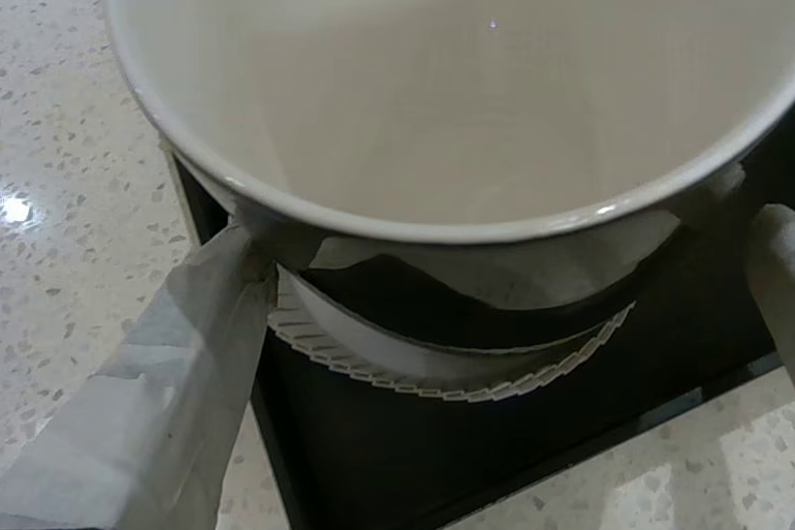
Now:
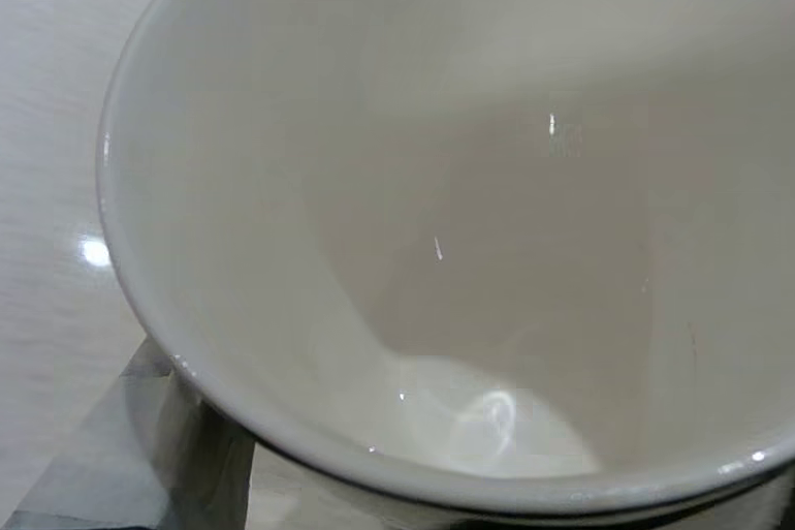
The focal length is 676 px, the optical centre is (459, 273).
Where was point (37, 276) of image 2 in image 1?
out of view
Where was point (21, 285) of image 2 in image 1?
out of view
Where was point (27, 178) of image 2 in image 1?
out of view
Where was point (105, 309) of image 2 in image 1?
out of view
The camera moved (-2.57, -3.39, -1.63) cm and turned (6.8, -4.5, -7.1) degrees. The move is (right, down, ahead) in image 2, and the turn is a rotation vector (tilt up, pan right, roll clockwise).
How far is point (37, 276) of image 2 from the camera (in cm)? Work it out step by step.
Match in image 1: out of view, so can't triangulate
Depth ≈ 26.8 cm
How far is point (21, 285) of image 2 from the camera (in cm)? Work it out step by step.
Match in image 1: out of view, so can't triangulate
Depth ≈ 26.6 cm
